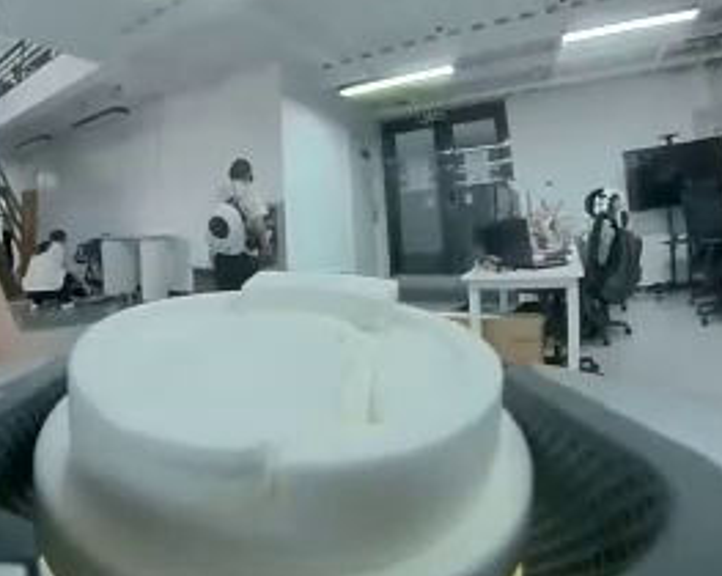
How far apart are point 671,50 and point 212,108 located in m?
5.389

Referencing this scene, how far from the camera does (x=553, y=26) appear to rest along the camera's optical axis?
333.5cm

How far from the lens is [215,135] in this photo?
419.8 cm

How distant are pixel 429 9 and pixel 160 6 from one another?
2.398 metres

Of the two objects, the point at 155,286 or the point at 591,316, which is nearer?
the point at 591,316

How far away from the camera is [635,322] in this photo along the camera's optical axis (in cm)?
381.0

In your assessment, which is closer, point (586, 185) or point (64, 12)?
point (64, 12)

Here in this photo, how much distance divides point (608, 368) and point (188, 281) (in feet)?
13.540

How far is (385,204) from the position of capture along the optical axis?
5947mm

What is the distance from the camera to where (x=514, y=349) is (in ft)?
7.893

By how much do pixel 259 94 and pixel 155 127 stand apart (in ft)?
5.404

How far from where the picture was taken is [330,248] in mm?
4812

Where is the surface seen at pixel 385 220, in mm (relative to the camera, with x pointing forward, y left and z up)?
(5999, -366, 950)

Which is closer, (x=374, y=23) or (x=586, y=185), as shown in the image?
(x=374, y=23)

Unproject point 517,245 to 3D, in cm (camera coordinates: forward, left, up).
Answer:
(236.6, -89.1, 21.4)

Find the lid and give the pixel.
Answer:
(284, 451)

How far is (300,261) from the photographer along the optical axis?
14.109 ft

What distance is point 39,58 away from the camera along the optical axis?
418.0 cm
